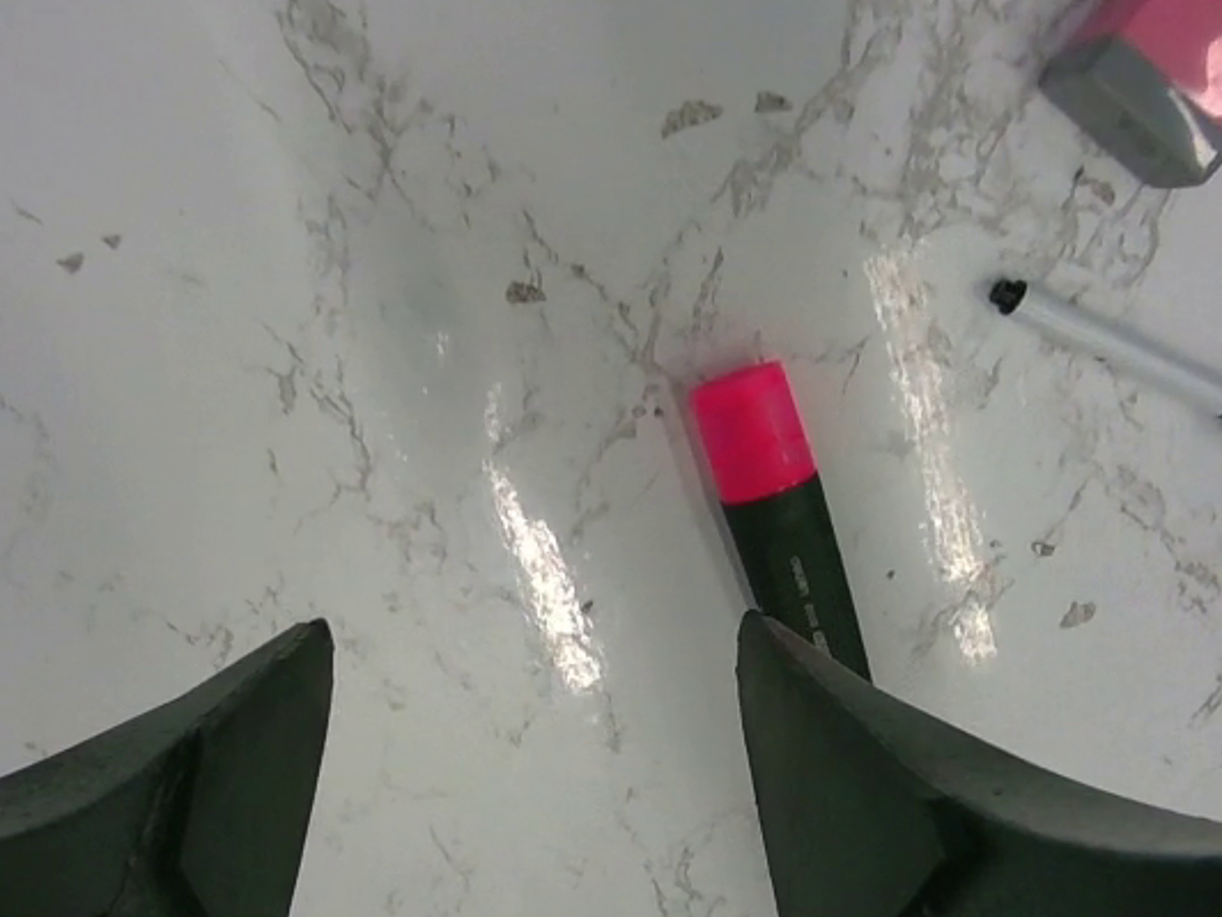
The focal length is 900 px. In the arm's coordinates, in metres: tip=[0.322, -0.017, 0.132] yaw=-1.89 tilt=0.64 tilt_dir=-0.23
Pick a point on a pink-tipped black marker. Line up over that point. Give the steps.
Pink-tipped black marker: at (782, 520)
Where the gripper would land: (563, 490)
Error right in the image ~ 0.060 m
Error up in the image ~ -0.004 m
Image right, in the arm's axes = (cos(yaw), sin(yaw)) = (cos(-1.89), sin(-1.89)) = (-0.314, -0.949)
Image up, in the arm's axes = (-sin(yaw), cos(yaw)) = (0.949, -0.314)
Move = error right * image right + error up * image up = 0.060 * (-0.314, -0.949) + (-0.004) * (0.949, -0.314) = (-0.023, -0.056) m
Goal = tip + move = (0.322, -0.017) + (-0.023, -0.056) = (0.299, -0.073) m
Distance to move = sqrt((-0.023)**2 + (-0.056)**2) = 0.061 m
Lined up before moving (within 0.02 m)? 0.061 >= 0.02, so no
